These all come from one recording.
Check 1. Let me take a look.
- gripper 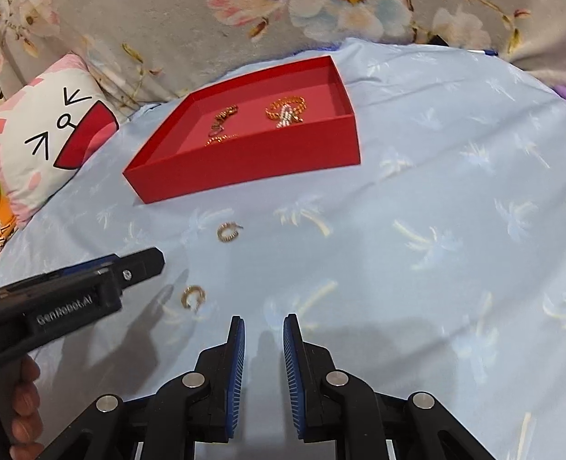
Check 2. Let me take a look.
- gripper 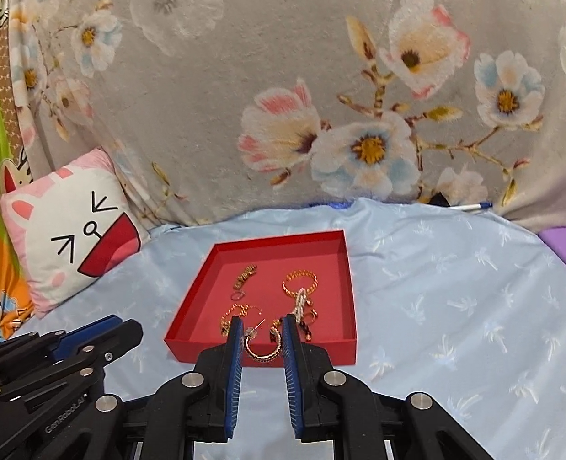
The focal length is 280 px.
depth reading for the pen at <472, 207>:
51.9 cm.
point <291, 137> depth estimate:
53.6 cm.
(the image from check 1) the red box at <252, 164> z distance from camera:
25.4 cm.
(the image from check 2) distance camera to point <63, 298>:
50.7 cm.
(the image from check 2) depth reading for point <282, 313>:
40.5 cm.
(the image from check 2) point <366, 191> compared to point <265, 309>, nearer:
Point <265, 309>.
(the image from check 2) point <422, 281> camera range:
39.5 cm.
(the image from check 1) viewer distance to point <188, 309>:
18.0 cm.
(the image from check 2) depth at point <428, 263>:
41.7 cm.
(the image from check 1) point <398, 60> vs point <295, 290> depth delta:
19.0 cm.
